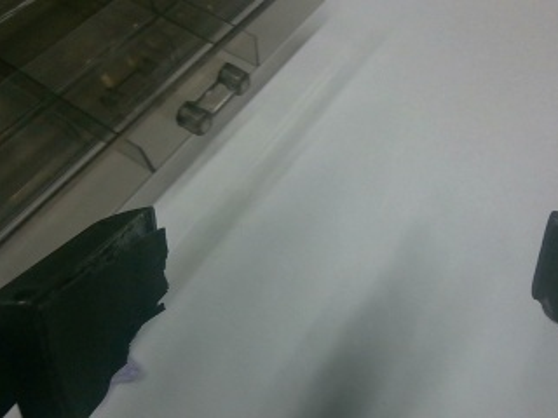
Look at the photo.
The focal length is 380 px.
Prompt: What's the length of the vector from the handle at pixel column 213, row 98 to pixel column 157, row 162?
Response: Approximately 34 mm.

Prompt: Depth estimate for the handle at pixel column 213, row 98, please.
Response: Approximately 155 mm.

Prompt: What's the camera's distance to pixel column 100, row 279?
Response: Approximately 69 mm.

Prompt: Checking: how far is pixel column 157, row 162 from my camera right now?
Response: Approximately 158 mm.

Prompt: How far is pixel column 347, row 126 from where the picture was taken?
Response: Approximately 203 mm.

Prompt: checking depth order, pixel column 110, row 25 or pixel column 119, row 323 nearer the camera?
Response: Pixel column 119, row 323.

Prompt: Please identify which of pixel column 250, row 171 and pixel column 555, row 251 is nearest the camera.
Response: Pixel column 555, row 251.

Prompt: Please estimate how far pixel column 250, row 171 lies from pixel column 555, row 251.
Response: Approximately 144 mm.

